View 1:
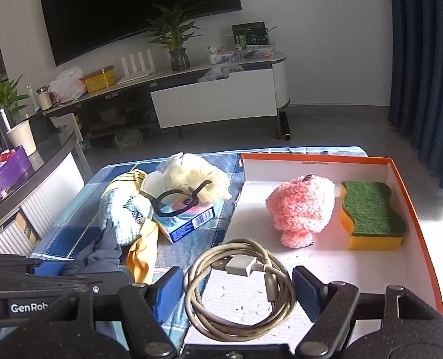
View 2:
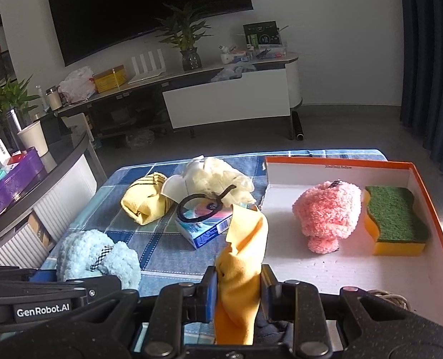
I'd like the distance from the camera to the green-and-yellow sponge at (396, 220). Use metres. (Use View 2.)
0.26 m
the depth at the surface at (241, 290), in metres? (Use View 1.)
0.26 m
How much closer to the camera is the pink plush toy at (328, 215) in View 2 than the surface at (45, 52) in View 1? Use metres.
1.35 m
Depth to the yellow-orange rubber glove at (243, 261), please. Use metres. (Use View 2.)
0.12 m
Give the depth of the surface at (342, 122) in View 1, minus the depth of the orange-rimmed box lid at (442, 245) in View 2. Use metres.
1.29 m
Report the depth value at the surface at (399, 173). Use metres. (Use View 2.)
0.33 m
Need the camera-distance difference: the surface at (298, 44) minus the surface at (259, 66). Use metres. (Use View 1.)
0.21 m
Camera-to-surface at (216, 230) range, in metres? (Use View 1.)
0.35 m
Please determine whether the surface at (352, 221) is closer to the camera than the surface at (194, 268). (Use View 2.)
yes
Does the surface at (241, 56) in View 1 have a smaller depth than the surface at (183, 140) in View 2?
yes
